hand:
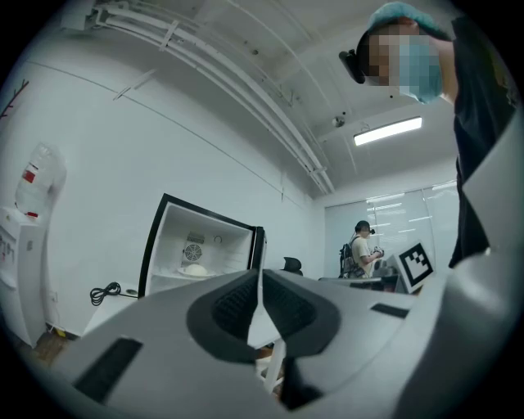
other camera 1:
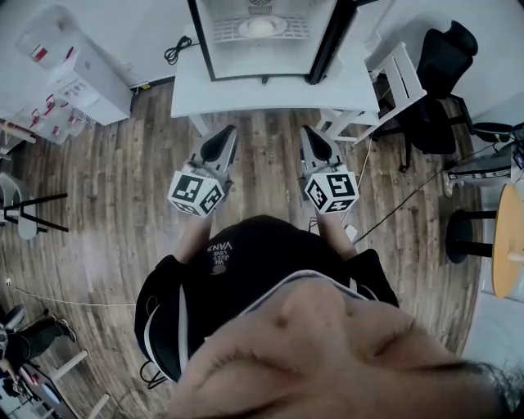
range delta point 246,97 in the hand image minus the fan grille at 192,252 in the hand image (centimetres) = 59.9
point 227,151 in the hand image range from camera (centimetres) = 136.0
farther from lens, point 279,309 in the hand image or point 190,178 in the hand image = point 190,178 in the hand image
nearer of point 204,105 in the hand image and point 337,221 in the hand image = point 204,105 in the hand image
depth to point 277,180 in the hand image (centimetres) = 201.3
